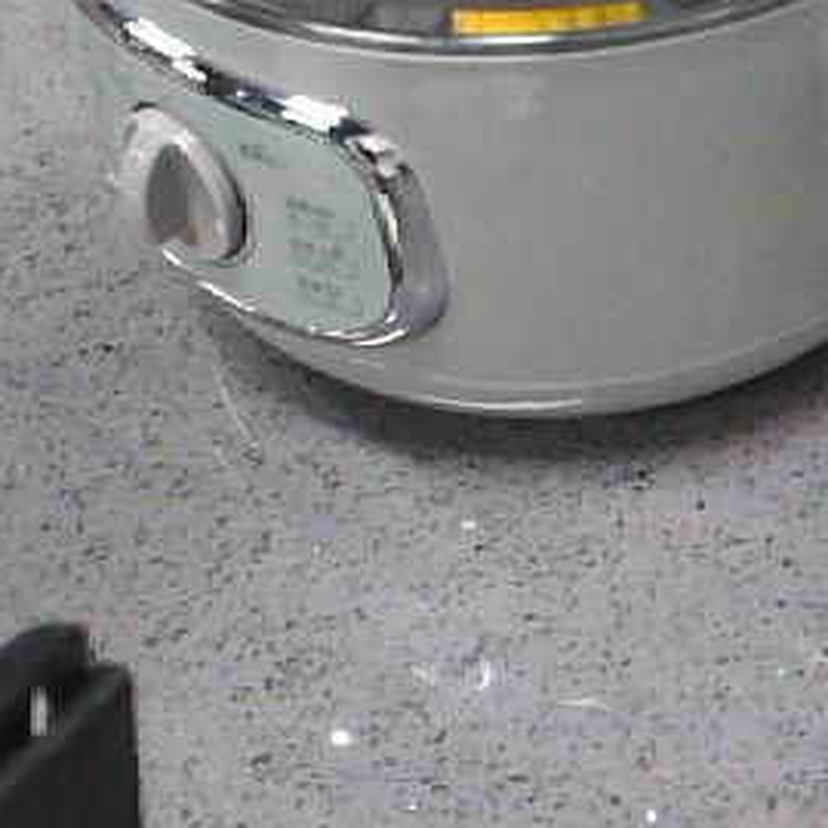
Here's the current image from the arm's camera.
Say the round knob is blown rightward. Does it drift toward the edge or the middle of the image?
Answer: The middle
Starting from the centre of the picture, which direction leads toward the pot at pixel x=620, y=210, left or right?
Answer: Right
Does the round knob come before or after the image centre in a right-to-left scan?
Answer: After
